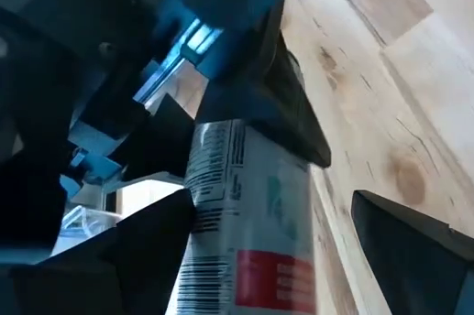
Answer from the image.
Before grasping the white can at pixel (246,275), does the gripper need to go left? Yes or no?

Yes.

